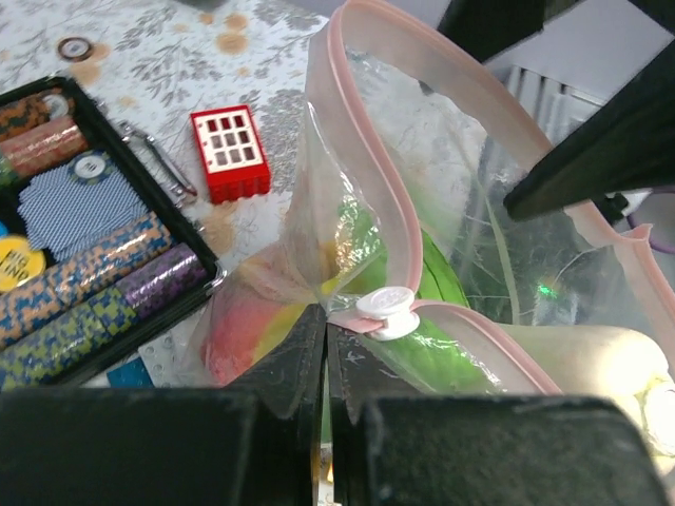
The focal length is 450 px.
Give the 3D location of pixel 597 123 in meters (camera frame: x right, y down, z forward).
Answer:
(0.067, -0.033, 0.116)

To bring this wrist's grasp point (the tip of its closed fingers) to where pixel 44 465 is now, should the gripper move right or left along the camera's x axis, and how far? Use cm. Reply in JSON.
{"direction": "left", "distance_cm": 1.6}

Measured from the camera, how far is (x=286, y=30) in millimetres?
604

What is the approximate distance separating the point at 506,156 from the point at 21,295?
0.371 m

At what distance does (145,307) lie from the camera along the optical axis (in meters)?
0.374

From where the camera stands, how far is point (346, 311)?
0.125 m

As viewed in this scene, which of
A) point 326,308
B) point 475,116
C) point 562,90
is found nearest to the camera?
point 326,308

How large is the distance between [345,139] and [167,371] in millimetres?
330

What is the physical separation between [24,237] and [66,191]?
5.6 centimetres

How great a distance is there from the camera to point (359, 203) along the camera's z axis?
0.131 metres

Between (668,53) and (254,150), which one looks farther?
(254,150)

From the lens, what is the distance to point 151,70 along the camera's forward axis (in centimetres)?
53.9

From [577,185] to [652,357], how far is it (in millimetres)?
75

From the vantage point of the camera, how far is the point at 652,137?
0.119m

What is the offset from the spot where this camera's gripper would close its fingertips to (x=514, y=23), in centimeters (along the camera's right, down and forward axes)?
(7.0, -10.6, 2.1)

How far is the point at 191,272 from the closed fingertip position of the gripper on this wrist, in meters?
0.270

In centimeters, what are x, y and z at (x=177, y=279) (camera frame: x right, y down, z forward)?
(-13.7, 2.3, 38.5)

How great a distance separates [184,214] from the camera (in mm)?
418

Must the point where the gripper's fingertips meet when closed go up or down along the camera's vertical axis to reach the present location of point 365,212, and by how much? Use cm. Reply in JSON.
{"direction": "up", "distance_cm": 3.2}

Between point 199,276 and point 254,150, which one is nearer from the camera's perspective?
point 199,276

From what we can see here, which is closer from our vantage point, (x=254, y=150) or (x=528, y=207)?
(x=528, y=207)

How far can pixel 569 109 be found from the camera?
2.009 feet

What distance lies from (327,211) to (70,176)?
0.392 meters

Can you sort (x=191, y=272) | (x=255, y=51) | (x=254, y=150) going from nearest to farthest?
1. (x=191, y=272)
2. (x=254, y=150)
3. (x=255, y=51)

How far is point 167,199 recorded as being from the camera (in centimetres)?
42.2

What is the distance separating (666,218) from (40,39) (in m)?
0.785

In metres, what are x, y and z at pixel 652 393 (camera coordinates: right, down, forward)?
(0.107, 0.048, 0.153)
